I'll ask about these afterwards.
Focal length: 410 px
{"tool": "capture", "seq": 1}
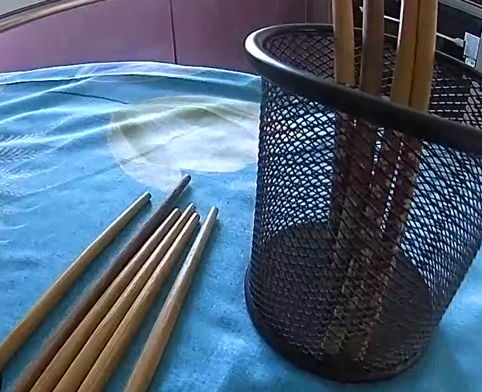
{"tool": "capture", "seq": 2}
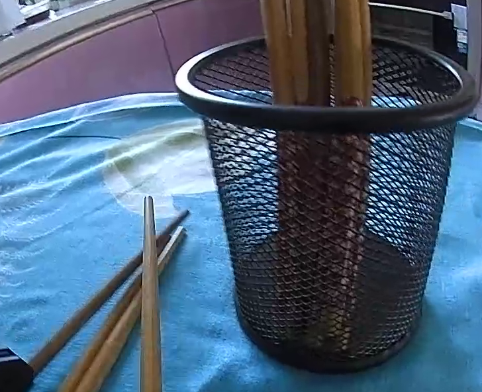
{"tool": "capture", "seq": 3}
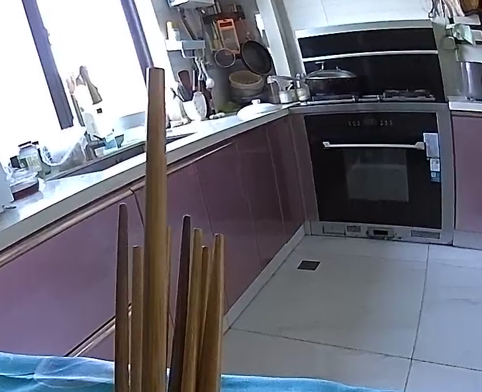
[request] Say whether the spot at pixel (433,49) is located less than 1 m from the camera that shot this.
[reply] no
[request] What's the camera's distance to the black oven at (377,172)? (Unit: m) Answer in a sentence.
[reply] The scene depth at the black oven at (377,172) is 2.197 m.
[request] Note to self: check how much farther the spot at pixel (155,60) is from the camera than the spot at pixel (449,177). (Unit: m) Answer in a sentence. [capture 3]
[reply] The additional distance from the camera to the spot at pixel (155,60), beyond the spot at pixel (449,177), is 0.345 m.
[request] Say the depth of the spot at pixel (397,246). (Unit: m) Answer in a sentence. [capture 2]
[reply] The range from the camera to the spot at pixel (397,246) is 0.111 m.
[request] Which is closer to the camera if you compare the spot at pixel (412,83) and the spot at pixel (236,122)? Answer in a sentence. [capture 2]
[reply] Of the two, the spot at pixel (412,83) and the spot at pixel (236,122), the one nearest the camera is the spot at pixel (236,122).
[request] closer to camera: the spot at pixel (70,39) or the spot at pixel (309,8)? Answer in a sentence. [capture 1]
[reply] Between the spot at pixel (70,39) and the spot at pixel (309,8), the one closer to the camera is the spot at pixel (70,39).
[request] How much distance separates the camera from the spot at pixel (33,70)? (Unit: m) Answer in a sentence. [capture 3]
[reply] The spot at pixel (33,70) has a depth from the camera of 1.634 m.
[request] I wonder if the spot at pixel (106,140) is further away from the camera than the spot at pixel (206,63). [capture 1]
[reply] no
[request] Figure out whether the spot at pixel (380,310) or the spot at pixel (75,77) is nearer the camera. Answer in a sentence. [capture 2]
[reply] Between the spot at pixel (75,77) and the spot at pixel (380,310), the one that comes first in depth is the spot at pixel (380,310).
